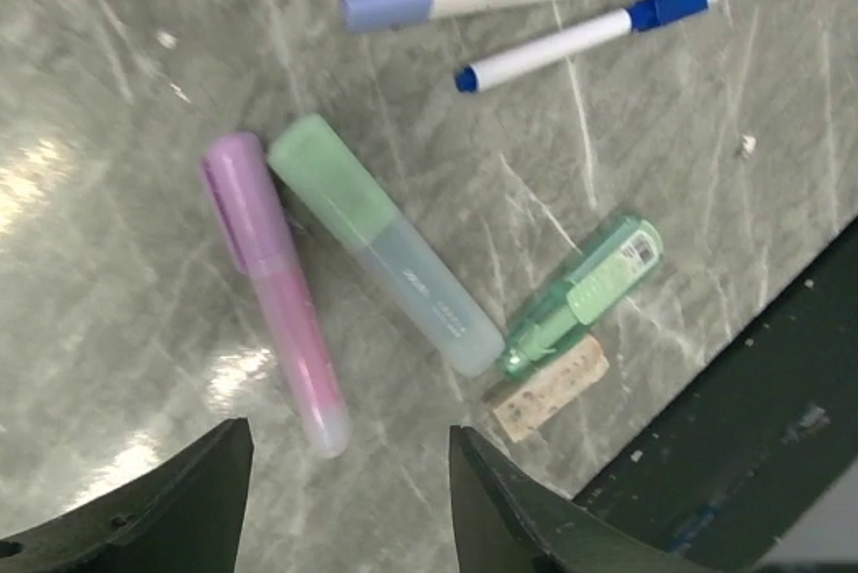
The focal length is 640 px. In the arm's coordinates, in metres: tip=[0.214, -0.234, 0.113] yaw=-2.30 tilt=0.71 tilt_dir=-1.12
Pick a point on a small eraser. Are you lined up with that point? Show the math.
Small eraser: at (548, 411)
Where the gripper would land if it went straight down: (287, 358)
Offset right in the image ≈ 0.113 m
Offset up in the image ≈ -0.032 m
Image right, in the arm's axes = (cos(yaw), sin(yaw)) = (cos(-2.30), sin(-2.30)) = (-0.666, -0.746)
Image up, in the arm's axes = (-sin(yaw), cos(yaw)) = (0.746, -0.666)
Move = offset right · image right + offset up · image up = 0.113 · (-0.666, -0.746) + (-0.032) · (0.746, -0.666) = (-0.099, -0.063) m
Target = tip + move = (0.214, -0.234) + (-0.099, -0.063) = (0.115, -0.297) m
Distance to move = √((-0.099)² + (-0.063)²) = 0.117 m
Lined up (within 0.02 m)? 0.117 ≥ 0.02, so no
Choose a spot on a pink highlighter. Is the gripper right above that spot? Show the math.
Pink highlighter: at (274, 297)
Where the gripper would land if it went straight down: (287, 358)
Offset right in the image ≈ -0.004 m
Offset up in the image ≈ 0.022 m
Image right, in the arm's axes = (cos(yaw), sin(yaw)) = (cos(-2.30), sin(-2.30)) = (-0.666, -0.746)
Image up, in the arm's axes = (-sin(yaw), cos(yaw)) = (0.746, -0.666)
Move = offset right · image right + offset up · image up = -0.004 · (-0.666, -0.746) + 0.022 · (0.746, -0.666) = (0.019, -0.012) m
Target = tip + move = (0.214, -0.234) + (0.019, -0.012) = (0.233, -0.246) m
Distance to move = √(0.019² + (-0.012)²) = 0.022 m
Lined up (within 0.02 m)? 0.022 ≥ 0.02, so no
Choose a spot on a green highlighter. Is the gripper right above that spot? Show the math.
Green highlighter: at (381, 238)
Where the gripper would land if it went straight down: (287, 358)
Offset right in the image ≈ 0.034 m
Offset up in the image ≈ 0.041 m
Image right, in the arm's axes = (cos(yaw), sin(yaw)) = (cos(-2.30), sin(-2.30)) = (-0.666, -0.746)
Image up, in the arm's axes = (-sin(yaw), cos(yaw)) = (0.746, -0.666)
Move = offset right · image right + offset up · image up = 0.034 · (-0.666, -0.746) + 0.041 · (0.746, -0.666) = (0.008, -0.053) m
Target = tip + move = (0.214, -0.234) + (0.008, -0.053) = (0.222, -0.287) m
Distance to move = √(0.008² + (-0.053)²) = 0.054 m
Lined up (within 0.02 m)? 0.054 ≥ 0.02, so no
